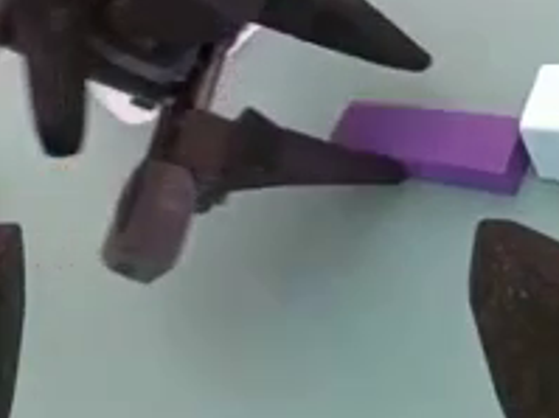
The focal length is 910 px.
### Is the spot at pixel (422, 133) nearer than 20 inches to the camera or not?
Yep.

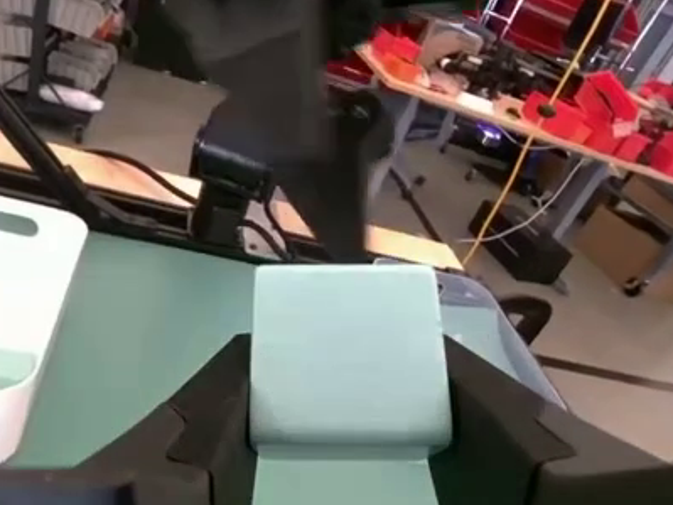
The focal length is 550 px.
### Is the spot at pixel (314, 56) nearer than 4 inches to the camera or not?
Nope.

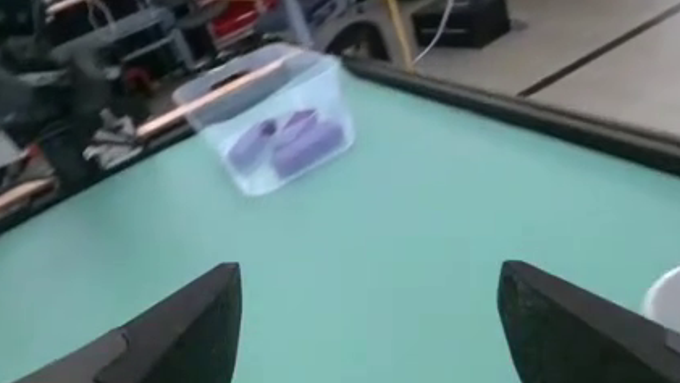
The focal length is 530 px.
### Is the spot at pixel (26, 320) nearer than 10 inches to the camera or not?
Nope.

